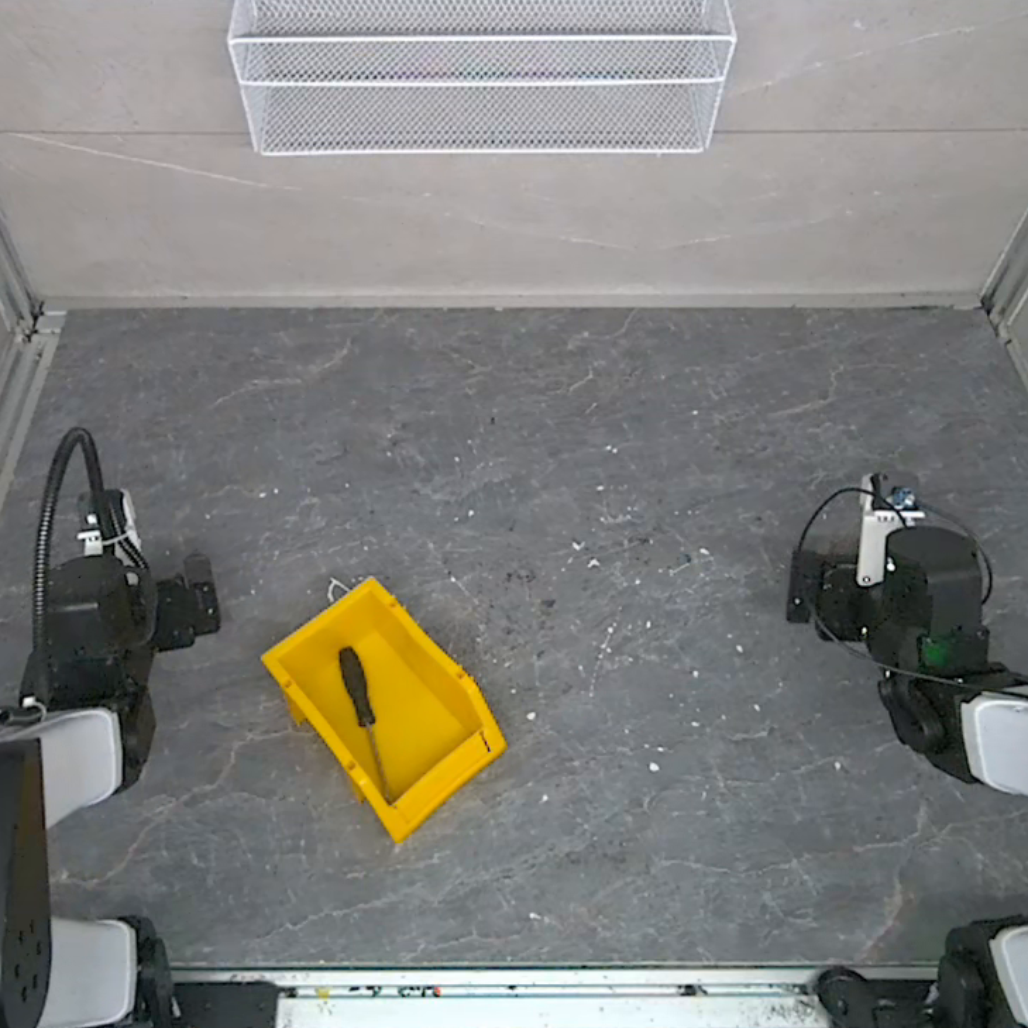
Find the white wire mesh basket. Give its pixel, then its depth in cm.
(347, 71), 90.4 cm
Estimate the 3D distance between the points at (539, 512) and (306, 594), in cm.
24.6
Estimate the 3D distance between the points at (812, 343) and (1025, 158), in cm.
29.7
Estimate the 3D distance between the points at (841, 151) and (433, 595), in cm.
64.9
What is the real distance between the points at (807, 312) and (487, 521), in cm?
49.3
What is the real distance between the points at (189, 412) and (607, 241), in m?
0.519
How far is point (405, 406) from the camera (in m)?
1.138
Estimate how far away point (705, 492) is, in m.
1.065
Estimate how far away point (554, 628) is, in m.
0.964
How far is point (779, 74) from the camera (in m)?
1.048
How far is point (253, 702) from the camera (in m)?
0.919
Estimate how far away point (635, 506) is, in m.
1.051
